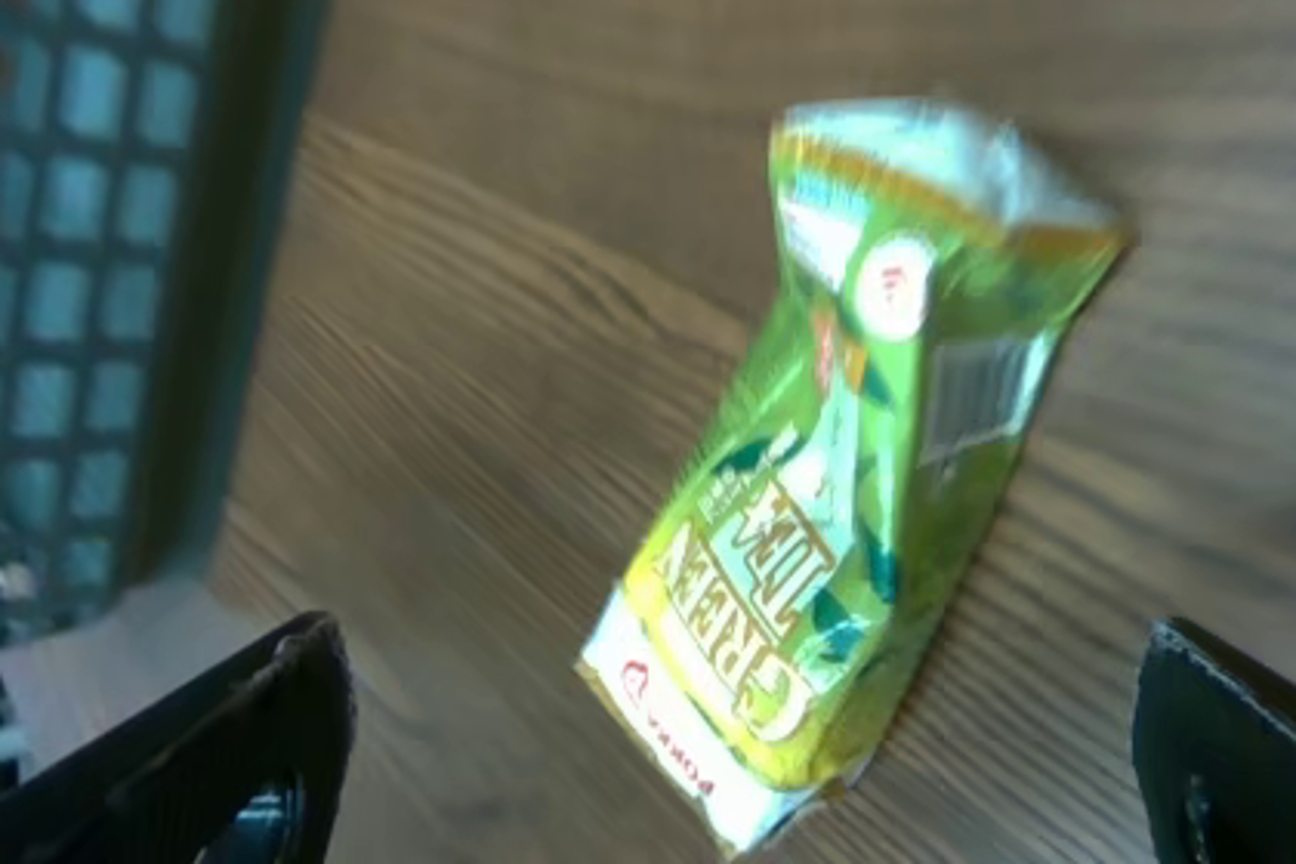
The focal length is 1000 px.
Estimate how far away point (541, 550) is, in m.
0.279
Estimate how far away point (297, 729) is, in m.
0.085
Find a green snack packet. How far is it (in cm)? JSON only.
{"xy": [948, 248], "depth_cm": 14.6}
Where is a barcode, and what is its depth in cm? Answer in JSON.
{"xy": [982, 381], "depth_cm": 16.4}
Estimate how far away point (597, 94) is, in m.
0.272
